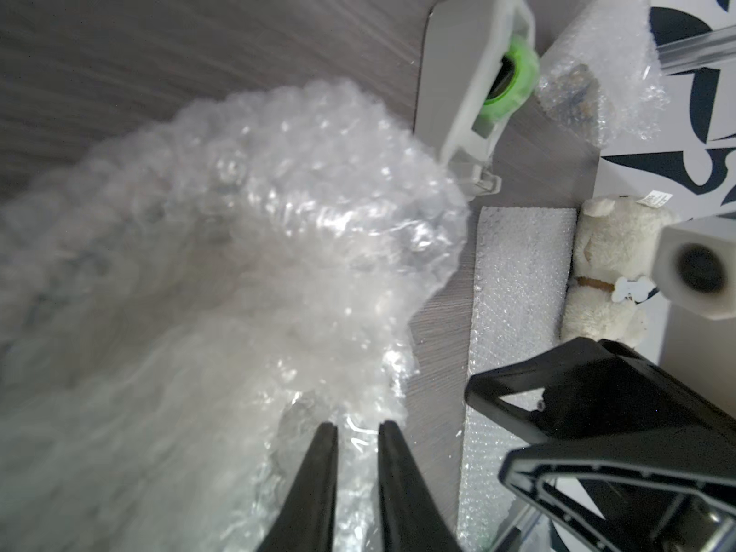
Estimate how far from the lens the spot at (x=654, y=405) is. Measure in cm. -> I'd estimate 14.8 centimetres.
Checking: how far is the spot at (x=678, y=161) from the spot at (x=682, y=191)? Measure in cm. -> Straight line: 4.9 centimetres.
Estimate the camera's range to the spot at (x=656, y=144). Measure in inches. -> 22.4 inches from the camera.
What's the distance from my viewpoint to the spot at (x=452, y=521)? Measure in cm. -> About 34.7 centimetres.
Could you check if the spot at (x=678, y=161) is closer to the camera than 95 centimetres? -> Yes.
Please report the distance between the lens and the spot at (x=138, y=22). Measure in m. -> Approximately 0.097 metres.
